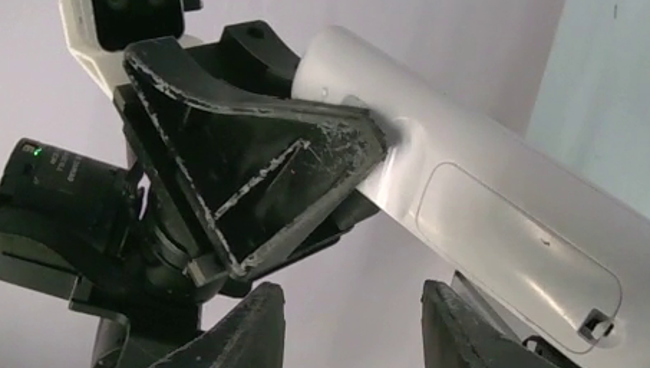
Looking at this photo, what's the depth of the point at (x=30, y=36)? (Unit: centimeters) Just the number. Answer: 61.1
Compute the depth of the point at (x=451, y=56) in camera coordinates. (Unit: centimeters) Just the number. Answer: 68.5
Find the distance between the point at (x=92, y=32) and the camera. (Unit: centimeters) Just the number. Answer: 27.0
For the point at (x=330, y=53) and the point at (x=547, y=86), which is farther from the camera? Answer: point at (x=547, y=86)
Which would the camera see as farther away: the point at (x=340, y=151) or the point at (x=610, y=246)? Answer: point at (x=340, y=151)
